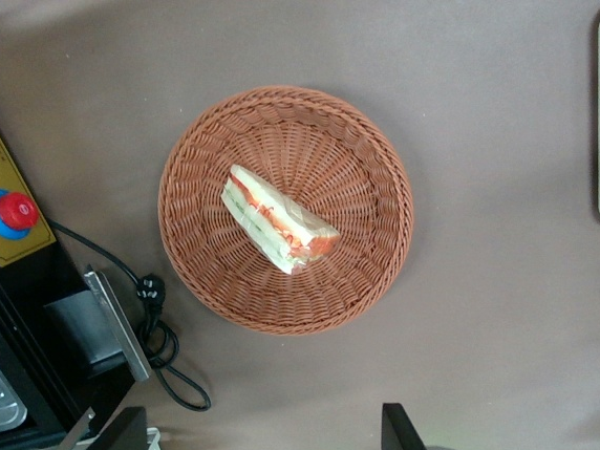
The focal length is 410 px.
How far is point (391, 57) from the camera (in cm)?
45.5
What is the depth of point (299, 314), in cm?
52.6
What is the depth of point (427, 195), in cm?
50.7
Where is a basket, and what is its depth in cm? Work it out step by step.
Position in the image: (199, 271)
Endpoints: (195, 121), (375, 301)
Apparent span = sqrt((375 - 195)**2 + (301 - 121)**2) = 255 px
Actual span ~ 28.9 cm
Depth = focal length * actual span / apparent span = 410 * 28.9 / 255 = 46.5 cm
